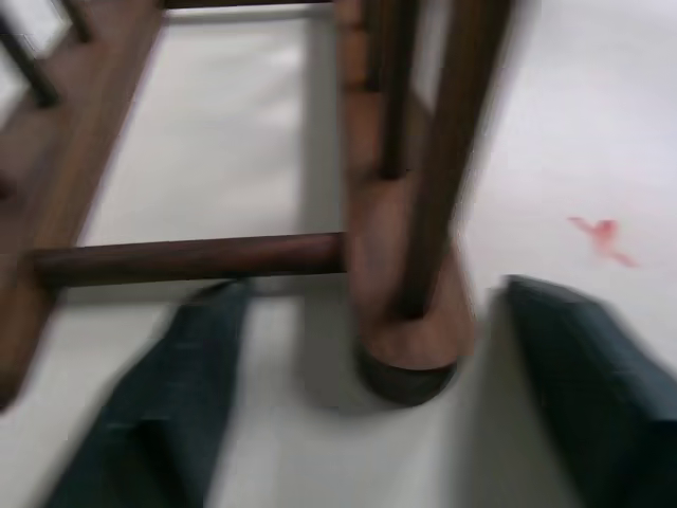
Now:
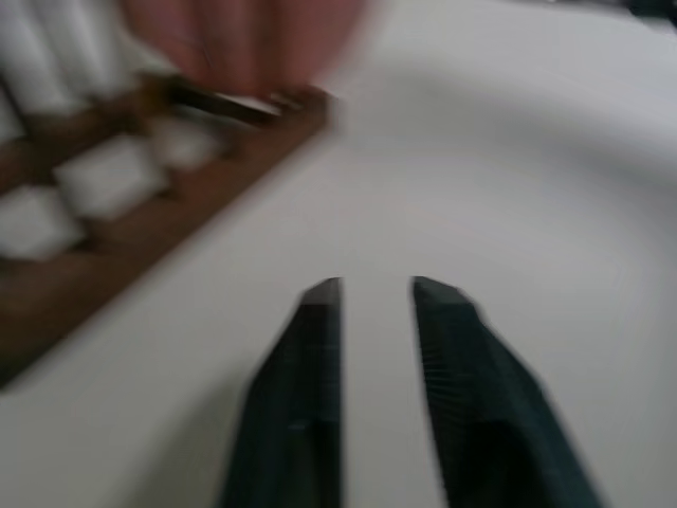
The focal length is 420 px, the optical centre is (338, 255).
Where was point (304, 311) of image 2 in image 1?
on the gripper
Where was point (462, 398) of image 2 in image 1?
on the gripper
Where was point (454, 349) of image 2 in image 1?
on the gripper
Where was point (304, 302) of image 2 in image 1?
on the gripper
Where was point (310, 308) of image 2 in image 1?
on the gripper
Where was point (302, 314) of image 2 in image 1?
on the gripper
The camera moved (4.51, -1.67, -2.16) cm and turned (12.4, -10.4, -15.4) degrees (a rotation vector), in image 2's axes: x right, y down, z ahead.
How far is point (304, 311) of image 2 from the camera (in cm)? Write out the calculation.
Same point in image 1: it moves with the camera, so can't triangulate
Estimated depth ~ 8.3 cm
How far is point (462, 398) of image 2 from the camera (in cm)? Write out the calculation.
Same point in image 1: it moves with the camera, so can't triangulate
Estimated depth ~ 6.4 cm
